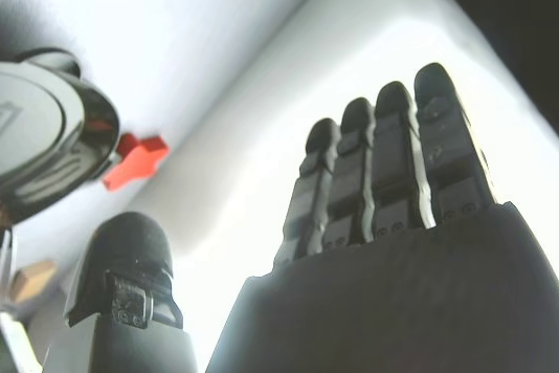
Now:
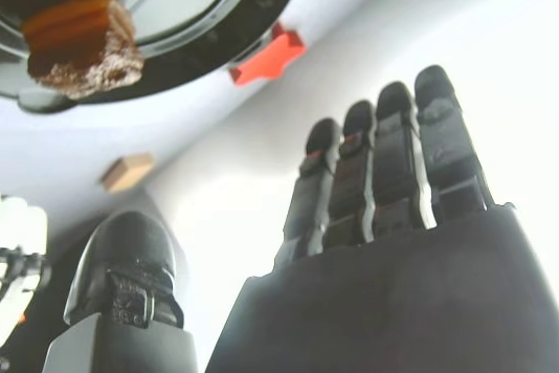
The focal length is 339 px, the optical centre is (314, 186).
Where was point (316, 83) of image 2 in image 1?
[198, 168]
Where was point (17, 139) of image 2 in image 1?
out of view
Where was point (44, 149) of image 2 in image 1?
out of view
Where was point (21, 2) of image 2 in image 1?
out of view
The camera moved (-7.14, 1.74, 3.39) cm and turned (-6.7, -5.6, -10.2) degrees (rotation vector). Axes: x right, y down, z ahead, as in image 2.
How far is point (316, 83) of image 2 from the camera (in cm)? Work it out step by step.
In image 1: (198, 168)
Lens distortion: small
Corrected for the turn = (198, 168) rotated by (6.7, 5.6, 10.2) degrees = (241, 112)
Shift in x = 241 - 316 = -75 px
Pixels from centre = 241 - 314 = -73 px
Depth = (focal length * move right - pixels from centre * move ahead) / shift = (339 * (-7.14) - (-73) * 3.39) / (-75) = (-2420.46 - (-247.47)) / (-75) = -2172.99 / (-75) = 29.0 cm
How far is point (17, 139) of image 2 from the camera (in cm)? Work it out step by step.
In image 1: out of view, so can't triangulate
Estimated depth: about 19.8 cm
